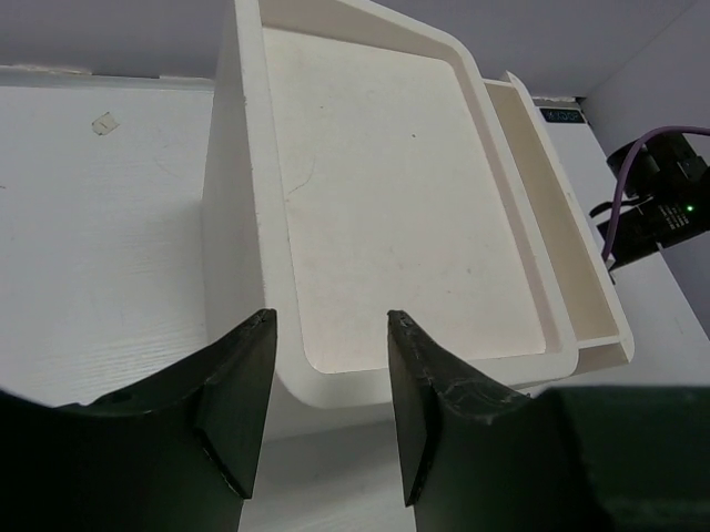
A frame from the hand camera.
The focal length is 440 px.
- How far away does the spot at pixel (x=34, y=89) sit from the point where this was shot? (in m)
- 0.472 m
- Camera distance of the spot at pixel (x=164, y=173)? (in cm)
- 48.5 cm
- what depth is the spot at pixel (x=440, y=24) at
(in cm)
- 60.7 cm
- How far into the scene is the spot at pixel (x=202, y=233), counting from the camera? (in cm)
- 46.3 cm
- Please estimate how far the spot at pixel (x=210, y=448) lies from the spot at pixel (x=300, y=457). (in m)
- 0.363 m
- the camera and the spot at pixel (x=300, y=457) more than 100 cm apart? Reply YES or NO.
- NO
